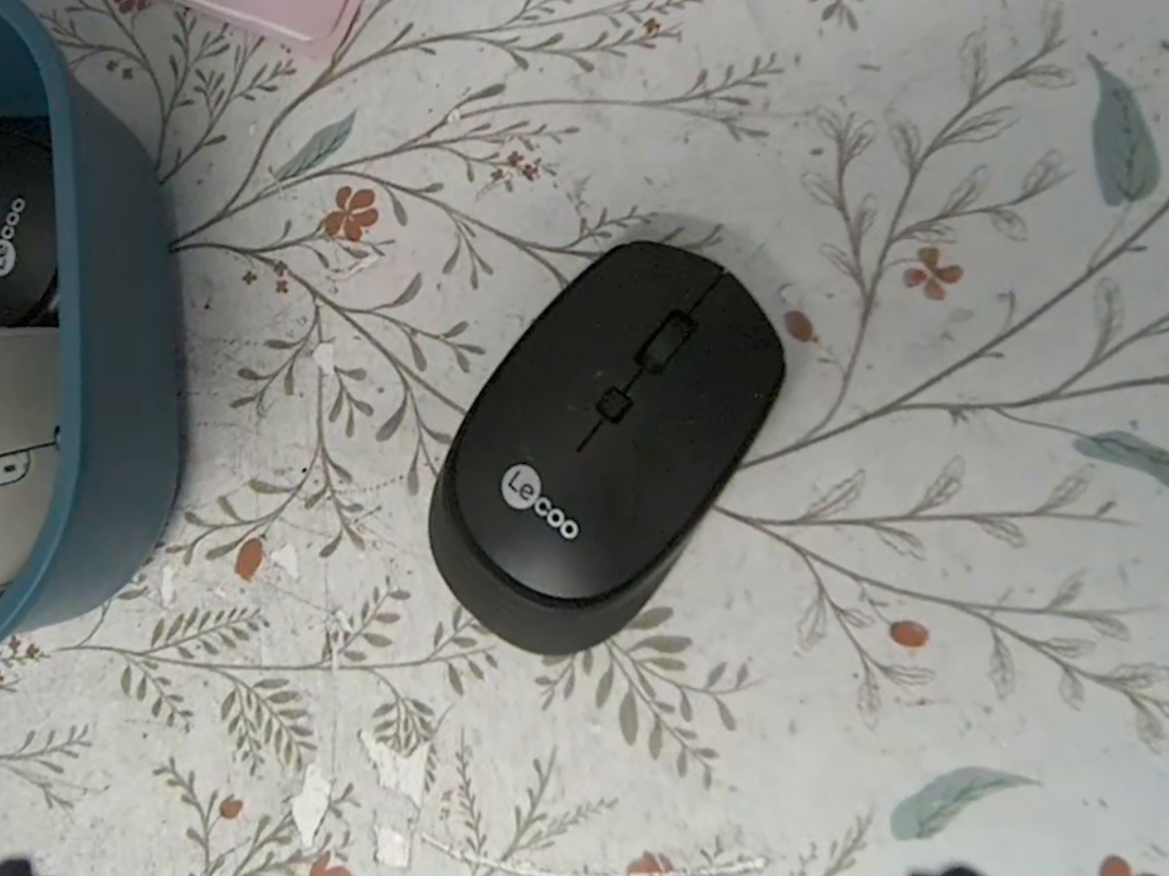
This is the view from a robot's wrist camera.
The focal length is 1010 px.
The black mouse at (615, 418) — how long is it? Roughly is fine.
Looks like 0.10 m.
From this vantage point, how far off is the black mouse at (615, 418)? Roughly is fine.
About 0.23 m from the camera.
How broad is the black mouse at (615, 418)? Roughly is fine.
Around 0.06 m, I'd say.
